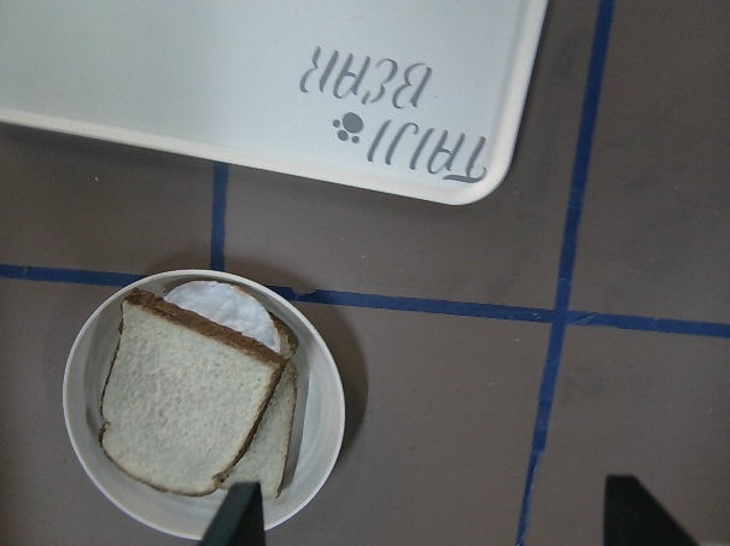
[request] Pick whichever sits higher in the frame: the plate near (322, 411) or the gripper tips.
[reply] The plate near (322, 411).
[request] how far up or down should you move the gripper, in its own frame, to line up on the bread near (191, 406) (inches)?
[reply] Down 1.8 inches.
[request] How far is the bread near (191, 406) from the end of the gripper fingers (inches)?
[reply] 10.3 inches.
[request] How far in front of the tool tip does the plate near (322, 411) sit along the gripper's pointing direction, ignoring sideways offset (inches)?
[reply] 9.5 inches.
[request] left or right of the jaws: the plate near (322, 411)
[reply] Left.
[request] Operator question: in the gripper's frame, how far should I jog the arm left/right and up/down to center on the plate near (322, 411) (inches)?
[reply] Left 2.4 inches, down 2.3 inches.
